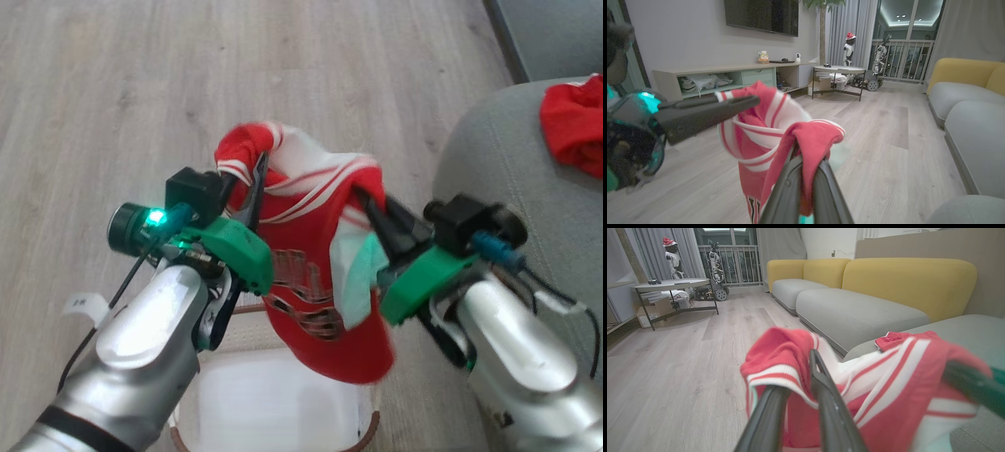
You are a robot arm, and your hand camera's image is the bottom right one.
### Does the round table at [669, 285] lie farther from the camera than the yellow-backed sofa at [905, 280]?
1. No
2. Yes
2

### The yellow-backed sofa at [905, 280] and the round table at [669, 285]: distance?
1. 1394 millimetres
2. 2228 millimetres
2

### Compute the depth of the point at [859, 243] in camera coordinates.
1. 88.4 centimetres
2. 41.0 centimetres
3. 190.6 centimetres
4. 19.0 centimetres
3

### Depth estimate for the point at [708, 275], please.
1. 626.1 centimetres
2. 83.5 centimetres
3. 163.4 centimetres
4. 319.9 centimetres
4

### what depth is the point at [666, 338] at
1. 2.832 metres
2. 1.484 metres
2

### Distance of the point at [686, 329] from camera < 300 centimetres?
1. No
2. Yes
2

